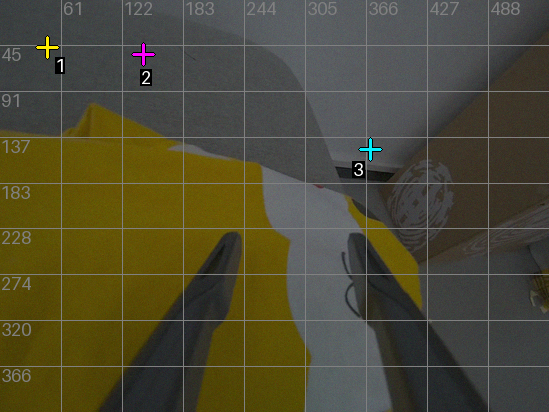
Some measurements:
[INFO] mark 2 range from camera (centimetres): 26.4
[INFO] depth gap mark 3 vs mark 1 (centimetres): 48.9
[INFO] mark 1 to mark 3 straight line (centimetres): 64.6
